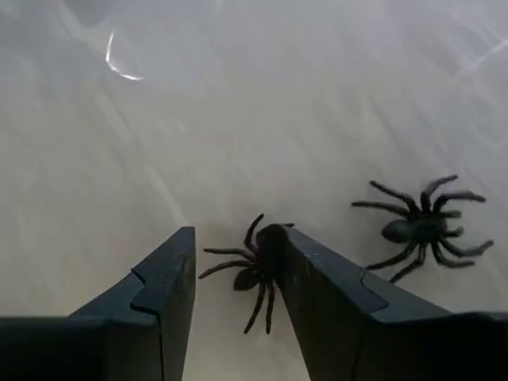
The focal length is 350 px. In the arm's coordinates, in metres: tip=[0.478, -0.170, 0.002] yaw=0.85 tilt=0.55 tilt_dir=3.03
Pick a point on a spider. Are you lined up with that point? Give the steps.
Spider: at (420, 231)
Going straight down, the gripper lands at: (246, 247)
Gap right in the picture ≈ 0.048 m
Gap up in the picture ≈ 0.006 m
Picture right, in the arm's axes = (cos(yaw), sin(yaw)) = (cos(0.85), sin(0.85)) = (0.660, 0.751)
Picture up, in the arm's axes = (-sin(yaw), cos(yaw)) = (-0.751, 0.660)
Move = gap right × picture right + gap up × picture up = 0.048 × (0.660, 0.751) + 0.006 × (-0.751, 0.660) = (0.027, 0.040) m
Goal = tip + move = (0.478, -0.170) + (0.027, 0.040) = (0.505, -0.130) m
Distance to move = √(0.027² + 0.040²) = 0.048 m
Lined up (within 0.02 m)? 0.048 ≥ 0.02, so no
